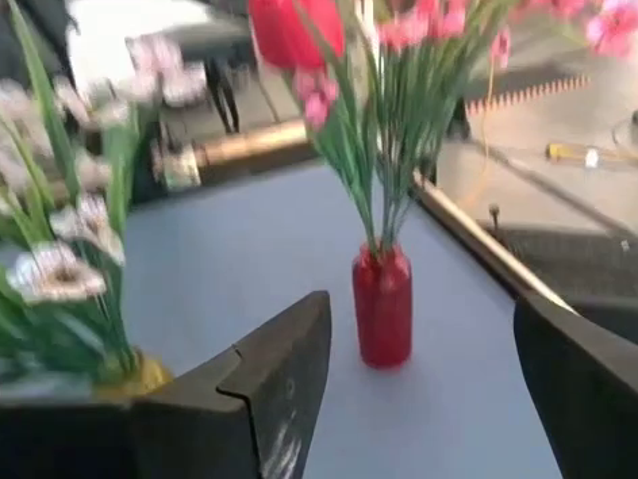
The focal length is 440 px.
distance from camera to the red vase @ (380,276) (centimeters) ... 36.0
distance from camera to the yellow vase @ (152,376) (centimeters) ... 32.6
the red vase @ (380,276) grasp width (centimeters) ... 4.8
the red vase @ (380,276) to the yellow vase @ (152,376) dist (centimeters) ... 18.9
